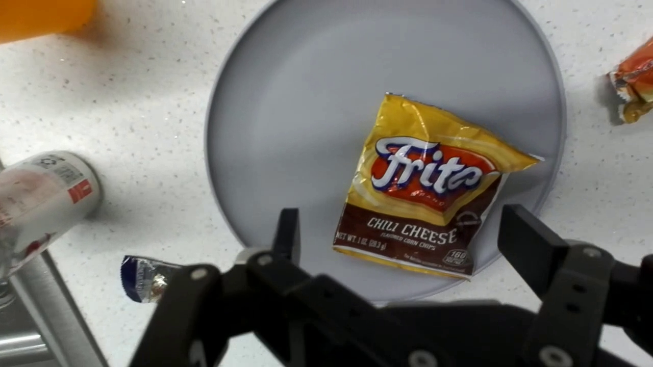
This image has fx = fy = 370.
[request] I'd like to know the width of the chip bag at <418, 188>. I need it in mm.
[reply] About 111 mm.
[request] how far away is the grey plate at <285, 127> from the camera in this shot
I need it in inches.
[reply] About 11.0 in.
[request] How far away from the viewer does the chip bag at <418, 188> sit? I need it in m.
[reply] About 0.280 m.
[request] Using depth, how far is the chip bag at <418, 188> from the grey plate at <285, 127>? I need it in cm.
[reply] About 10.9 cm.
